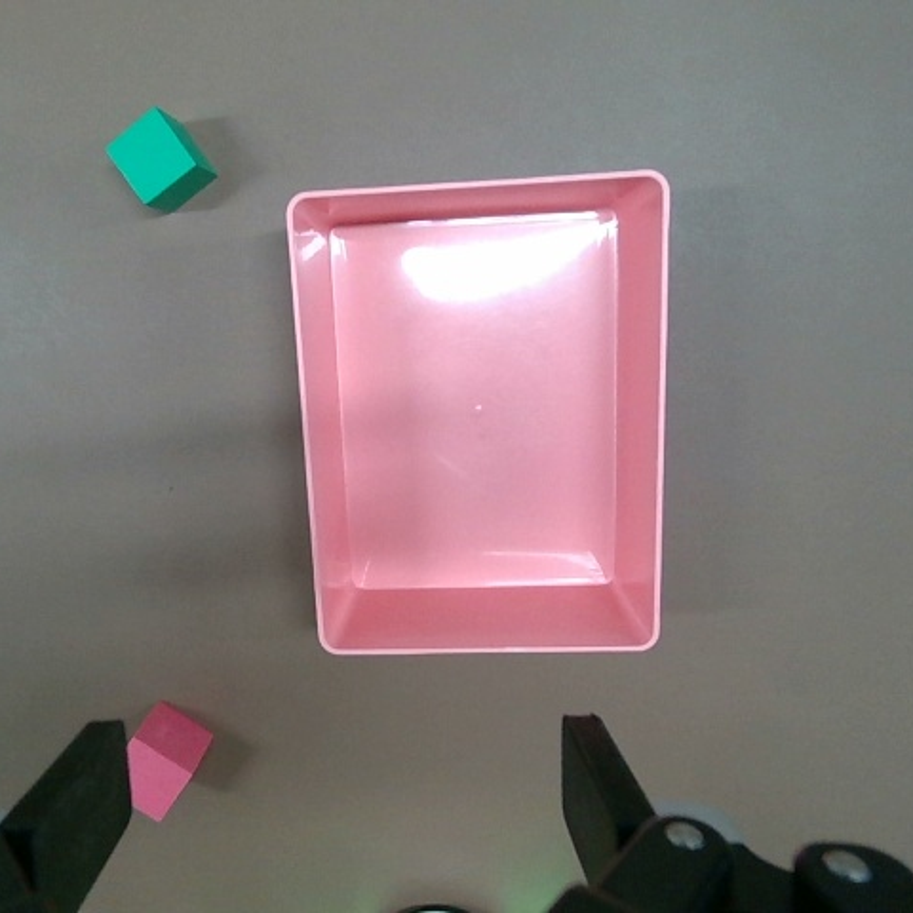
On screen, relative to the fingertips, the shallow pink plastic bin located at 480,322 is higher.
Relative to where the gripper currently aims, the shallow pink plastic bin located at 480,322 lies 8 centimetres to the right and 12 centimetres up.
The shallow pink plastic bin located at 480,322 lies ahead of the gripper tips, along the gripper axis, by 43 centimetres.
